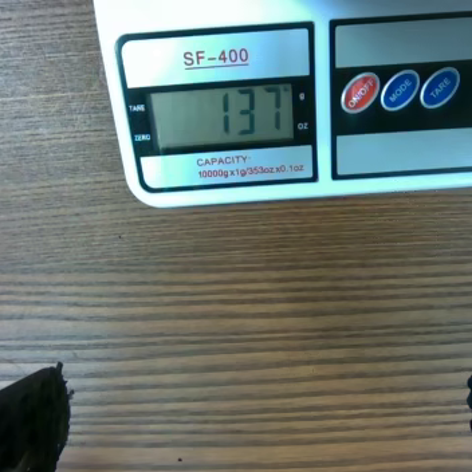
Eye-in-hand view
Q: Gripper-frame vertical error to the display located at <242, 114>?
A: Go 0.044 meters up.
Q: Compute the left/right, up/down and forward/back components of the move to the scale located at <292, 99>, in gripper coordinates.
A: Shift 0.005 meters right, 0.049 meters up and 0.092 meters forward.
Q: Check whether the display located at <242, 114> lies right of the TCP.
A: no
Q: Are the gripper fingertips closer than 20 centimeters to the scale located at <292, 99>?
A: yes
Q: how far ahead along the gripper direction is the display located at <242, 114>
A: 0.091 meters in the pointing direction.
